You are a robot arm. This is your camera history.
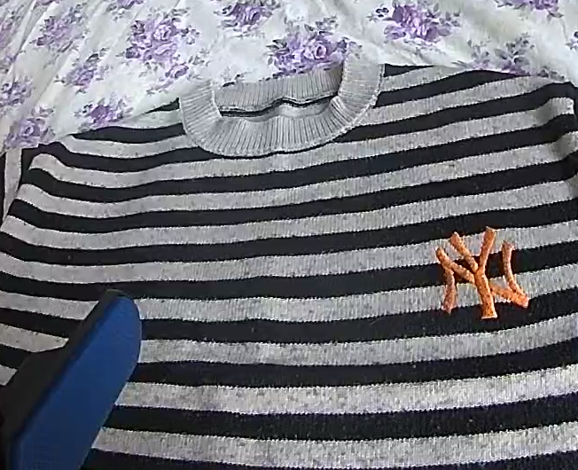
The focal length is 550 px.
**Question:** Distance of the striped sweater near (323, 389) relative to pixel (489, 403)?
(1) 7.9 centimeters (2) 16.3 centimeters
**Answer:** 1

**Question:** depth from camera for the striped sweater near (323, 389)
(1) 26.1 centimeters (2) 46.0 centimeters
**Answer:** 1

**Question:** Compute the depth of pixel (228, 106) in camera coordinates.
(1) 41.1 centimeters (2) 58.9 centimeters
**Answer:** 1

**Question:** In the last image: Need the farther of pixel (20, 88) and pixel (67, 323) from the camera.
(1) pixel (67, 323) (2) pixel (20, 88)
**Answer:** 2

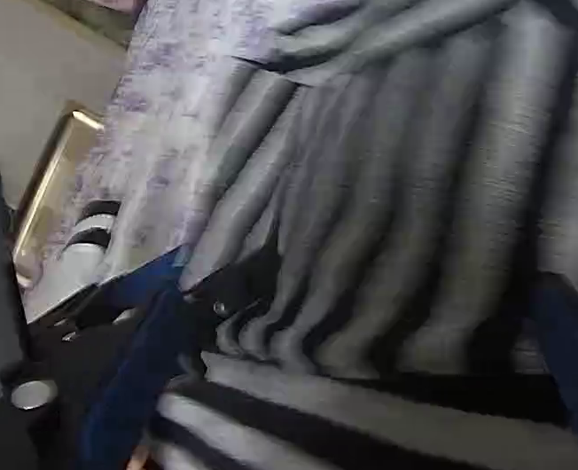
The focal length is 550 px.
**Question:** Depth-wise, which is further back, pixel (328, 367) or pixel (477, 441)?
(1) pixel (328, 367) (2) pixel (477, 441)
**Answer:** 1

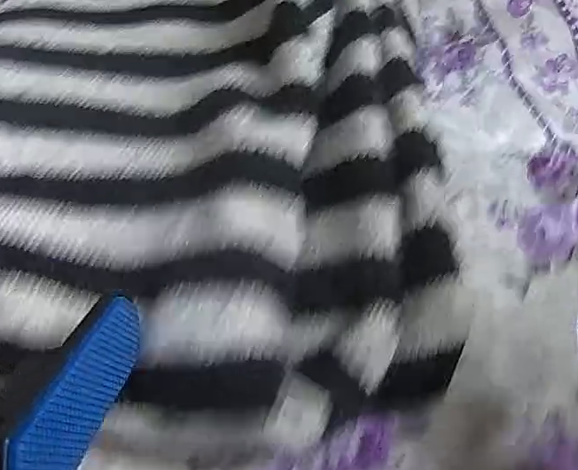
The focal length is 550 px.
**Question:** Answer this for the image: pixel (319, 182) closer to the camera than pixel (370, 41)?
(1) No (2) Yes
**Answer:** 2

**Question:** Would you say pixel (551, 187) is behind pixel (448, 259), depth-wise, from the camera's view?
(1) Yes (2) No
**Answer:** 1

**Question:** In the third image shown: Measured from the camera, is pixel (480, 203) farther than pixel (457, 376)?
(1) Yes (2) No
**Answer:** 1

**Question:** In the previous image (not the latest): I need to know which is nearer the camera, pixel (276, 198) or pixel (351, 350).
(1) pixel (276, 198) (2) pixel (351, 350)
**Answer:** 2

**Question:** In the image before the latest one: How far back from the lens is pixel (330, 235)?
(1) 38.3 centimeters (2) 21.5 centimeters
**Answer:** 2

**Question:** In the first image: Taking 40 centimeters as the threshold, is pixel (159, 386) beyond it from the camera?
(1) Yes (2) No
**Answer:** 2

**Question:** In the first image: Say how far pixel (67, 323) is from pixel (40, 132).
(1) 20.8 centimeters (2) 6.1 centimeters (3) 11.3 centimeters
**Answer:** 1

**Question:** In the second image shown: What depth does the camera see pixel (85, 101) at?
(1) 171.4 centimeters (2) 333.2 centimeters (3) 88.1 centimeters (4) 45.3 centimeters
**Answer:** 1

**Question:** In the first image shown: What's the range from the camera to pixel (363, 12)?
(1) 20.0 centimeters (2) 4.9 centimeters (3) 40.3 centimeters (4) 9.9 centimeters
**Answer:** 3

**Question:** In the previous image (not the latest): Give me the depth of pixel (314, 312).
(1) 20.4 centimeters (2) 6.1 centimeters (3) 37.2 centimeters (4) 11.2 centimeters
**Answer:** 1

